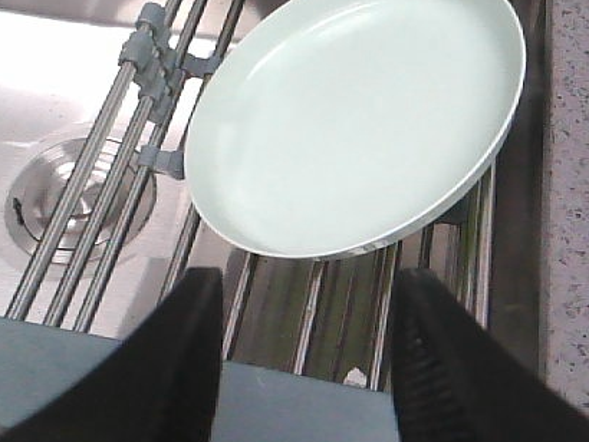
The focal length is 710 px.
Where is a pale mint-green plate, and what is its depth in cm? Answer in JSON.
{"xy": [356, 108], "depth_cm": 36.2}
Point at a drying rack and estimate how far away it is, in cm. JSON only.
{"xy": [328, 412], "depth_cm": 23.2}
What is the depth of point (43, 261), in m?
0.293
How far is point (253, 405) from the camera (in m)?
0.236
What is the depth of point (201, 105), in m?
0.390
